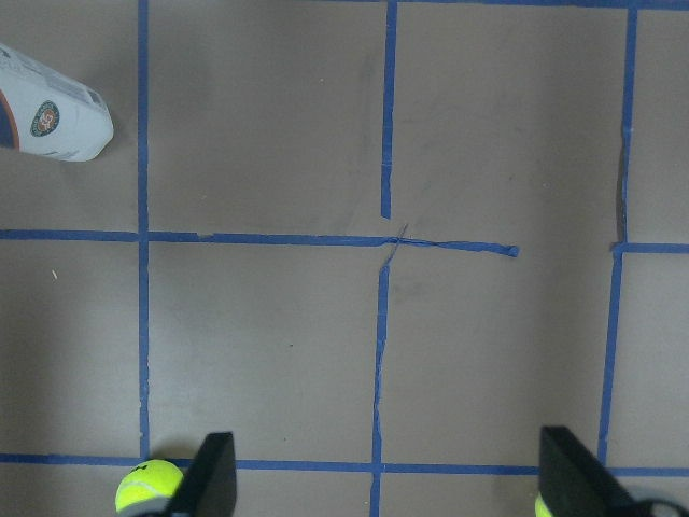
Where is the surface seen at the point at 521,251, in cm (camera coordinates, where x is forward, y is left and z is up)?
(50.8, -17.8, 0.9)

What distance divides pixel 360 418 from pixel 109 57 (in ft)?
1.448

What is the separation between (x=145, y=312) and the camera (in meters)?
0.512

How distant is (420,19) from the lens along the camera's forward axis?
0.487 metres

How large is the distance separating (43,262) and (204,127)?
0.214 m

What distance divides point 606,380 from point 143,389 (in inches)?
18.99

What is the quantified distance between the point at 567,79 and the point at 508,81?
0.193ft

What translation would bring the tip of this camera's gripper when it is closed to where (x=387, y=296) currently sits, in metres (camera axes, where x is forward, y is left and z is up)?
(0.351, -0.030, 0.021)

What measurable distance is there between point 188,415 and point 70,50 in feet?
1.262

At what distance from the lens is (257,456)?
52.6 cm

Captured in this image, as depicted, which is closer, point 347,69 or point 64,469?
point 347,69

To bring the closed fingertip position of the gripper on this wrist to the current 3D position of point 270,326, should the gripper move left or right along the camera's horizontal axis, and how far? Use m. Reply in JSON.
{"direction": "left", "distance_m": 0.089}

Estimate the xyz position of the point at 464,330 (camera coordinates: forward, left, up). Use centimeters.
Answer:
(51.4, -12.2, -7.2)

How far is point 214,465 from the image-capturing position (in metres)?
0.125

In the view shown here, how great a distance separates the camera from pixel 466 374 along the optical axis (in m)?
0.518

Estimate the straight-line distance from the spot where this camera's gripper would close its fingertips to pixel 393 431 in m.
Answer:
0.385

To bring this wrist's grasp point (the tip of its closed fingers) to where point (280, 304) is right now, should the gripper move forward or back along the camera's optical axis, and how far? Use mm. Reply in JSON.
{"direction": "forward", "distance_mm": 351}

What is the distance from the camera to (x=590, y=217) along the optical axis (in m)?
0.505

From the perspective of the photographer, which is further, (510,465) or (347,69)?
(510,465)

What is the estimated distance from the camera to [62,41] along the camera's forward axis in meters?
0.487

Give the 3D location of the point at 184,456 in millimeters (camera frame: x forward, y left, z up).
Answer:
(526, 170, -206)

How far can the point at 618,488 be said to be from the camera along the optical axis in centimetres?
11.2

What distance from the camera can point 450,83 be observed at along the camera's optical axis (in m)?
0.492

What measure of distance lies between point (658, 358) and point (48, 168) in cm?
65.2

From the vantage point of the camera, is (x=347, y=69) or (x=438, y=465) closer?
(x=347, y=69)
